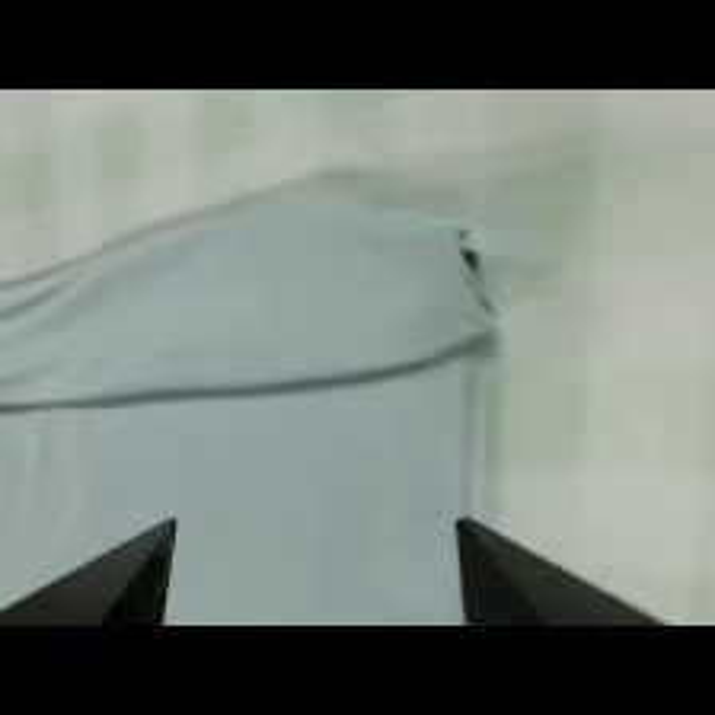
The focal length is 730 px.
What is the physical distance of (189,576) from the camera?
416 mm

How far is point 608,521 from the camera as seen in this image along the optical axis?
0.906ft

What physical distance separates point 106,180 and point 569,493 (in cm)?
30.5

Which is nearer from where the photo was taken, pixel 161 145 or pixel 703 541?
pixel 703 541

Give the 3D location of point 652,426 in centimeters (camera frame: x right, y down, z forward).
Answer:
(12.2, 1.0, 26.1)

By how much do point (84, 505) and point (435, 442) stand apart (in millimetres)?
254

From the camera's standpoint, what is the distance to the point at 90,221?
1.426ft

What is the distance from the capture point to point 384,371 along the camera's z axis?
32.3 cm

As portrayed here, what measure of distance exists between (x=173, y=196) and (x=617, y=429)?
254 millimetres

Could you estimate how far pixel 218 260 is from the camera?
37.7 centimetres

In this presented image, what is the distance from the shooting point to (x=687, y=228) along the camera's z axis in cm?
24.6

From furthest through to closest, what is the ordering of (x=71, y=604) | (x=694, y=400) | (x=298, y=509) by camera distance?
(x=298, y=509) > (x=694, y=400) > (x=71, y=604)

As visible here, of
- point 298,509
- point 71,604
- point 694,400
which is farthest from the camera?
point 298,509

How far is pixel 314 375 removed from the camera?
346mm

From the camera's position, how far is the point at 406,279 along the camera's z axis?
12.18 inches

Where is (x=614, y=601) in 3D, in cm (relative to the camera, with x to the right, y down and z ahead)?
(5.9, 4.0, 14.3)

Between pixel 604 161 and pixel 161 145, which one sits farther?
pixel 161 145

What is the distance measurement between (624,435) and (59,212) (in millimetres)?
350

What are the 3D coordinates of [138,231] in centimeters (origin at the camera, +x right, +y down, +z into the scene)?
(-9.7, -9.4, 41.2)

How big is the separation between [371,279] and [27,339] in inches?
10.20

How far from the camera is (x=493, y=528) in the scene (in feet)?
1.001

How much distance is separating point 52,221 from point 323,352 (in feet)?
0.725

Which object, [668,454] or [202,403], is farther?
[202,403]
